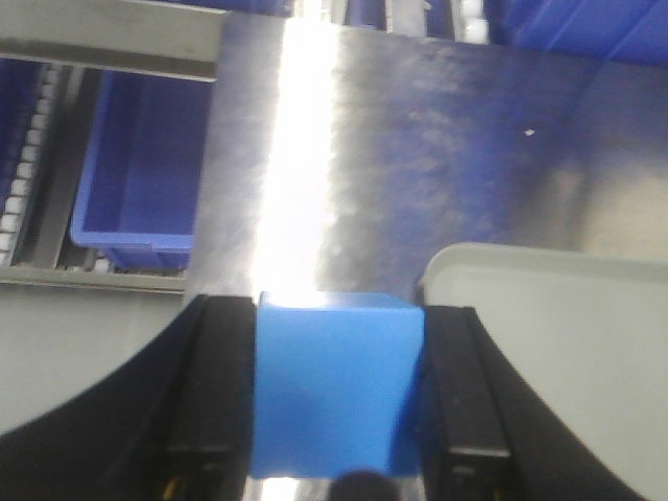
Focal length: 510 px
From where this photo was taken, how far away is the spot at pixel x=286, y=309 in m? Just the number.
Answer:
0.101
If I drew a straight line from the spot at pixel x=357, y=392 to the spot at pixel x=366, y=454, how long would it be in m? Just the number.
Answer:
0.013
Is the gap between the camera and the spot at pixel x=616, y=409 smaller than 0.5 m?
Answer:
Yes.
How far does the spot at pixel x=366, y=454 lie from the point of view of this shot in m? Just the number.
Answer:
0.106
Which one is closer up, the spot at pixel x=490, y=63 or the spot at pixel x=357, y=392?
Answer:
spot at pixel x=357, y=392
